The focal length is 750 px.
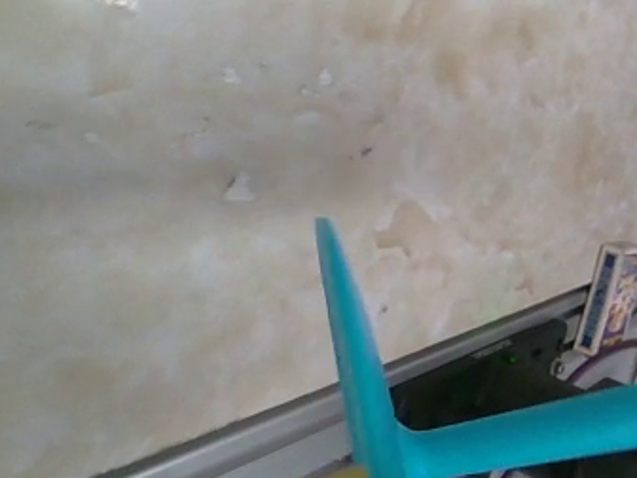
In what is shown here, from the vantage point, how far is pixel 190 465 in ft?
1.006

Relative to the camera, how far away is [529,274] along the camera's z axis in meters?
0.483

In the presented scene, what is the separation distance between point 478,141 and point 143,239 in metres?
0.203

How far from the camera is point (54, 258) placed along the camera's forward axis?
23.8cm

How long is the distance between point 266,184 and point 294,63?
0.047 metres

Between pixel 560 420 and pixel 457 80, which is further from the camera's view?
pixel 457 80

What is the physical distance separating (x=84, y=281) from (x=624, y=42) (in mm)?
400

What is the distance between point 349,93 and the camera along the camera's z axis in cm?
31.1

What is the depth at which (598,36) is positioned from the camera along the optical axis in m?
0.459

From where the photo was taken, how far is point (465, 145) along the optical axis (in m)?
0.384

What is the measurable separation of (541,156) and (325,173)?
19.1cm

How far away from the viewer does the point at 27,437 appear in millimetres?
250

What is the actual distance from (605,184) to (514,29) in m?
0.196

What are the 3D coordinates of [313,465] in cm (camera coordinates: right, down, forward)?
(-0.2, 11.1, 36.8)

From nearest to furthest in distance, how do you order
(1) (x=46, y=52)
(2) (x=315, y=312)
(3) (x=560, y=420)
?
(3) (x=560, y=420) → (1) (x=46, y=52) → (2) (x=315, y=312)

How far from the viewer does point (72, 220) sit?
0.785 feet

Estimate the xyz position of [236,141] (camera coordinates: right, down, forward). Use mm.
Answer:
(-29, -35, 276)

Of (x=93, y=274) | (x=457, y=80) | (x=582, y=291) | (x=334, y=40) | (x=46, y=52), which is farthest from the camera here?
(x=582, y=291)

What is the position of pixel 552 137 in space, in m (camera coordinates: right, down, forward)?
(0.145, -0.063, 0.451)

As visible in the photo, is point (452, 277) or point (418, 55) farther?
point (452, 277)

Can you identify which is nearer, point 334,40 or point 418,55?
point 334,40

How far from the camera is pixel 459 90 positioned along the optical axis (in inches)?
14.45

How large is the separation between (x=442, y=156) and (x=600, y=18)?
0.170m
